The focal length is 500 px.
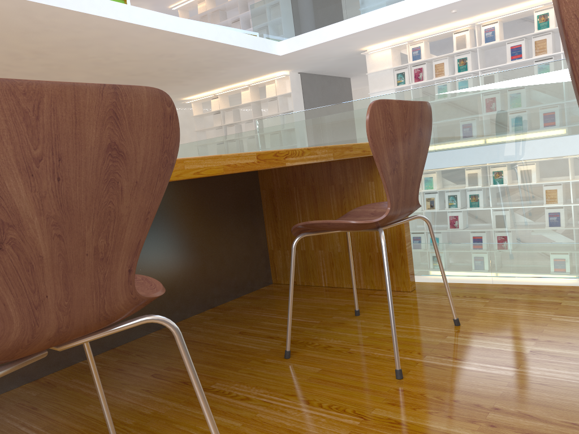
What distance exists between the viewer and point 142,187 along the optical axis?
0.70 m

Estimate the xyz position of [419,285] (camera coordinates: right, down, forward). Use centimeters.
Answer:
(54, 28, 209)

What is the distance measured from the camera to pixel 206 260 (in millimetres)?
2123

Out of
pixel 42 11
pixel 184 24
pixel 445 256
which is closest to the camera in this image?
pixel 445 256

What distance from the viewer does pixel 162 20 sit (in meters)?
6.50

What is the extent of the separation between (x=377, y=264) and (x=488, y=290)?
0.43m

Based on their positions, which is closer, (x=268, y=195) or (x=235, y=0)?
(x=268, y=195)

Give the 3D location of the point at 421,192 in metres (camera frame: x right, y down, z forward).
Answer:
(0.54, -0.10, 2.05)

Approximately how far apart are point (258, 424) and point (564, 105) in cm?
145

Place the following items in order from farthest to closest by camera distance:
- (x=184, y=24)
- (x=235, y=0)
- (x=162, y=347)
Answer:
(x=235, y=0)
(x=184, y=24)
(x=162, y=347)

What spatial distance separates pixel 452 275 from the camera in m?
2.03

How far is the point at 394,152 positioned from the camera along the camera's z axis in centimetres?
130

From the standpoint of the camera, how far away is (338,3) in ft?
24.4

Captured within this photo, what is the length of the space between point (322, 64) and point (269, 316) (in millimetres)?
8011

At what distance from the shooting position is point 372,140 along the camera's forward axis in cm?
122

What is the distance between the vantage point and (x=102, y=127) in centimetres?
63

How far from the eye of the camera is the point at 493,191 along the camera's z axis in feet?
6.21

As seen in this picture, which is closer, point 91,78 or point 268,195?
point 268,195

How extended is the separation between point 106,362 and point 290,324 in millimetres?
642

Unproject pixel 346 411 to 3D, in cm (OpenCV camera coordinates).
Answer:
(13, 44, 112)

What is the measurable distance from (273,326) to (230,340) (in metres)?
0.17

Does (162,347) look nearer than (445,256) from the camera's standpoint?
Yes

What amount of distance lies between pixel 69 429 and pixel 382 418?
74 cm
